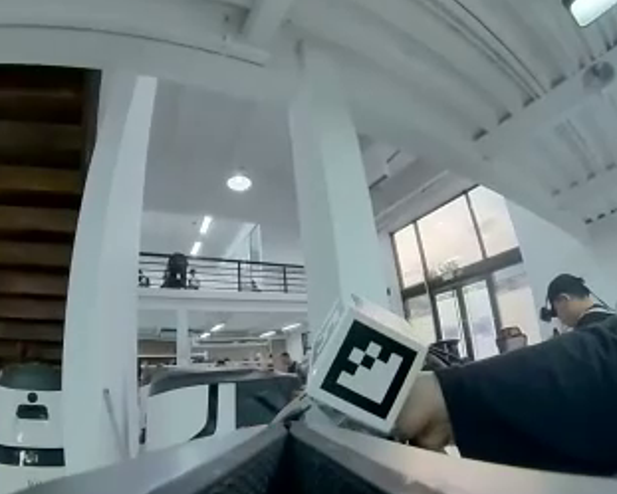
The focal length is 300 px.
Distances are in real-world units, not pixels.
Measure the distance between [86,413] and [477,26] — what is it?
2482 mm

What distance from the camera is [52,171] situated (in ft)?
4.742

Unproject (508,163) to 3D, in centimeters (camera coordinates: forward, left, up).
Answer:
(256.9, -189.5, 81.3)

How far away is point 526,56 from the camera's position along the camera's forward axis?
60.30 inches

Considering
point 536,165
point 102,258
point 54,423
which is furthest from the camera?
point 536,165

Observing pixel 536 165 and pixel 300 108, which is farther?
pixel 536 165

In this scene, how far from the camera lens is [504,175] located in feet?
8.110

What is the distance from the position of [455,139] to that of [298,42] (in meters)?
1.317

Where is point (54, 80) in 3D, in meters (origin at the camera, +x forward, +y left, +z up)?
(1.173, 1.307, 0.926)

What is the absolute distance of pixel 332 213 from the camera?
1129mm

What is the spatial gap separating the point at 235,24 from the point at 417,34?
97.1 cm

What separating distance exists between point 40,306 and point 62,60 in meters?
1.845

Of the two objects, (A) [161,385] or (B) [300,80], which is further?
(B) [300,80]

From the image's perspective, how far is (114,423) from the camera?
0.909 meters

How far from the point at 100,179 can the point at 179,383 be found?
87.6 centimetres

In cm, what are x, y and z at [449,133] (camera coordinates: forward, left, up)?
(206.1, -102.8, 83.3)

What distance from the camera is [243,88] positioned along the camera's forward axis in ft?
4.645

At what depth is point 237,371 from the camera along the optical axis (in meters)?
1.194

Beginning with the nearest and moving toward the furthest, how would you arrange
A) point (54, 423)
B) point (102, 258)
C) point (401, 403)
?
point (401, 403) < point (102, 258) < point (54, 423)

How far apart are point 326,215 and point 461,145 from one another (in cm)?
158.4

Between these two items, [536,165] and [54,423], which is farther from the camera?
[536,165]

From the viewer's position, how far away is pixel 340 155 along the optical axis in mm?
1279

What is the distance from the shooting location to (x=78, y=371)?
718 millimetres
